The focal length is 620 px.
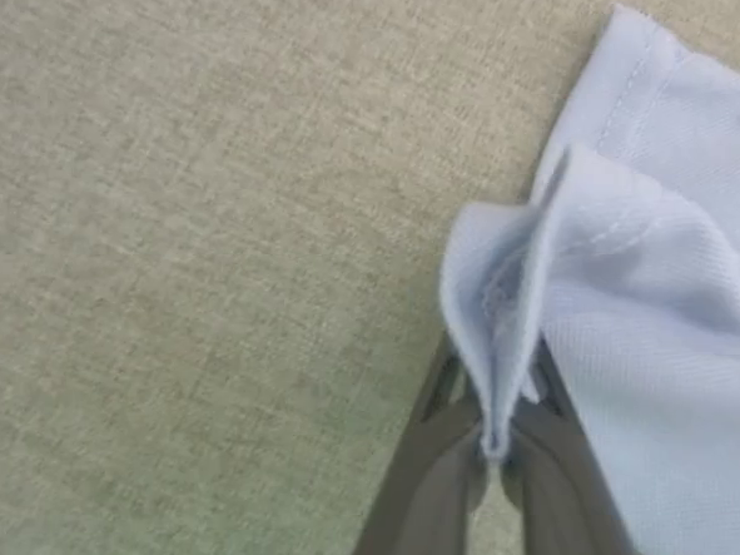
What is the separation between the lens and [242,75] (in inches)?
5.15

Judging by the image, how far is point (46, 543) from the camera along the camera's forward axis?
11.4cm

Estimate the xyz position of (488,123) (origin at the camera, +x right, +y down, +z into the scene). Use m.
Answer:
(0.027, -0.035, 0.134)

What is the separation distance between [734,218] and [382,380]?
92 mm

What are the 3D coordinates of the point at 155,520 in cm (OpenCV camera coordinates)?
(-3.8, 4.3, 11.6)

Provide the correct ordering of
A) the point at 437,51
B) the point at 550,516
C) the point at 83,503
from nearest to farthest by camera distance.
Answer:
1. the point at 550,516
2. the point at 83,503
3. the point at 437,51

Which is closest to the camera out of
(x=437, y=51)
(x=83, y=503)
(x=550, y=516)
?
(x=550, y=516)

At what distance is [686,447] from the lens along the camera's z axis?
12.2cm

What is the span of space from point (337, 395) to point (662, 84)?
10.5cm

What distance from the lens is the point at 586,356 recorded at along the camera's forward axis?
119 millimetres

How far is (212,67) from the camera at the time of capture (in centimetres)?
13.1

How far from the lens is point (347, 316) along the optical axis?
123 millimetres

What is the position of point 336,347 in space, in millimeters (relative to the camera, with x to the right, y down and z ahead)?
(-6, 14, 122)

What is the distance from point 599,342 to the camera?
119 millimetres

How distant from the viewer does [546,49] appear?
0.140 meters

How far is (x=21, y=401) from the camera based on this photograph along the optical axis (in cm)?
11.7

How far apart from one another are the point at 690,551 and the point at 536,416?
7.6cm

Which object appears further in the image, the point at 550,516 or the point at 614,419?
the point at 614,419

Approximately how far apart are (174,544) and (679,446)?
0.334ft

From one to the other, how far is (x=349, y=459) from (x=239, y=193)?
56 mm

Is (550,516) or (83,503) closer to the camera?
(550,516)

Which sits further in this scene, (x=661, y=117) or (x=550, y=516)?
(x=661, y=117)

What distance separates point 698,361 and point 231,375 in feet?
0.313
